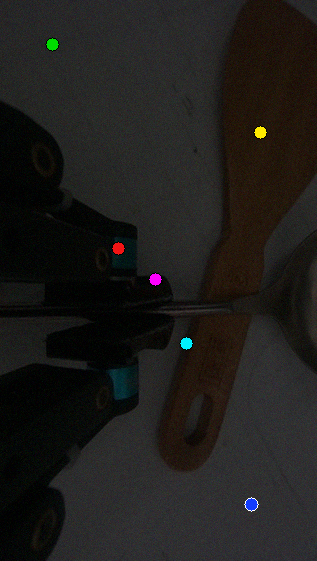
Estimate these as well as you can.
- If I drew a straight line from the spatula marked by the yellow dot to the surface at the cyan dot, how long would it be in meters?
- about 0.102 m
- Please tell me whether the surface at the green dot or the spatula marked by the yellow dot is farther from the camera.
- the spatula marked by the yellow dot
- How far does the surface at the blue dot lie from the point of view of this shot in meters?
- about 0.125 m
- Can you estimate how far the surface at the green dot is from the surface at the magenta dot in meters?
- about 0.101 m
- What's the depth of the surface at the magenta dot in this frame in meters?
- about 0.088 m
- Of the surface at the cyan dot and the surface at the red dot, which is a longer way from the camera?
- the surface at the cyan dot
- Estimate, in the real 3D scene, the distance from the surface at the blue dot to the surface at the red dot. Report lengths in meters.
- about 0.129 m
